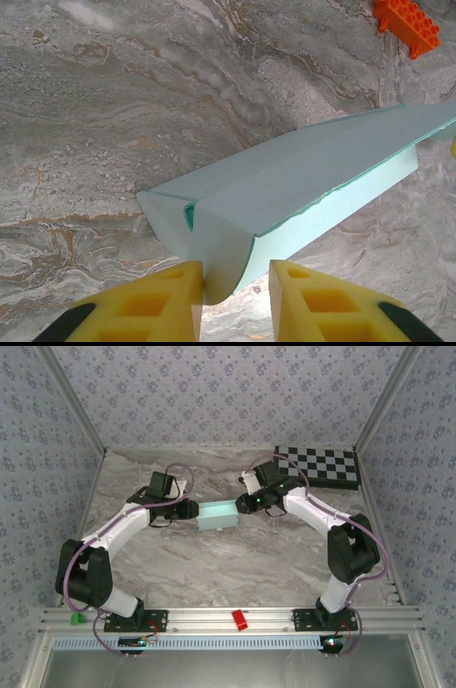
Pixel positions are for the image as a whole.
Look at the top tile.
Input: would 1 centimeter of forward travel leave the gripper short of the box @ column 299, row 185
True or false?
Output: true
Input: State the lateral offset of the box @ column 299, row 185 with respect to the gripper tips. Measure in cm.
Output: About 2.3 centimeters to the right.
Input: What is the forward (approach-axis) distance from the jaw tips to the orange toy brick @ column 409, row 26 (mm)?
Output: Approx. 306 millimeters.
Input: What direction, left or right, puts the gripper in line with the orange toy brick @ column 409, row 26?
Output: The answer is right.
